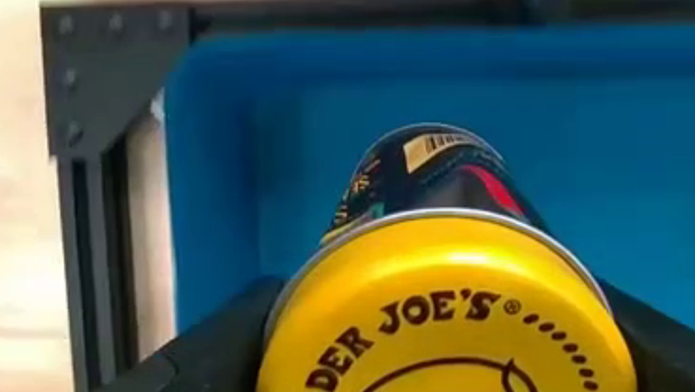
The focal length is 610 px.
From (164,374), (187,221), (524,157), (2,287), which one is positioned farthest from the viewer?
(2,287)

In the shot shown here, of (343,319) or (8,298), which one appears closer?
(343,319)

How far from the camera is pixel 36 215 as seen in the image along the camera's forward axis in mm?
272

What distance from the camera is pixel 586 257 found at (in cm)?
23.8

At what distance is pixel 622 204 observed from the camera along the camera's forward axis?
23.4cm

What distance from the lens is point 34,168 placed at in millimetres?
269

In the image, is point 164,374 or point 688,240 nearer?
point 164,374

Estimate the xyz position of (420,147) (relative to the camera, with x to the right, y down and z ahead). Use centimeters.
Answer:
(1.4, -0.9, 11.8)

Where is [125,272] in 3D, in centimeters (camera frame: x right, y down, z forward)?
(-9.4, 3.2, 26.1)

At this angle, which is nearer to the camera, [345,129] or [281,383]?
[281,383]

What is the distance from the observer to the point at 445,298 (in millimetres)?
69

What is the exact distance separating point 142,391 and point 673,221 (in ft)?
0.728

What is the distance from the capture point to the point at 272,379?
7.3 cm

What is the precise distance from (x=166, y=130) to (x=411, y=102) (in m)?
0.097

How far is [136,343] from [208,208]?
86 millimetres

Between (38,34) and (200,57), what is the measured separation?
113 mm

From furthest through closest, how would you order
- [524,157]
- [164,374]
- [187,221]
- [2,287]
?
[2,287] → [524,157] → [187,221] → [164,374]

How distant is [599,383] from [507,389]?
11 millimetres

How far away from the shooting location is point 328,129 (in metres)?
0.253

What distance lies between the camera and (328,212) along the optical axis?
258 mm

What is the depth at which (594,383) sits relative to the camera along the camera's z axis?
0.233 feet

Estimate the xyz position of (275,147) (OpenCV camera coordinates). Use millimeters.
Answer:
(-30, -20, 258)
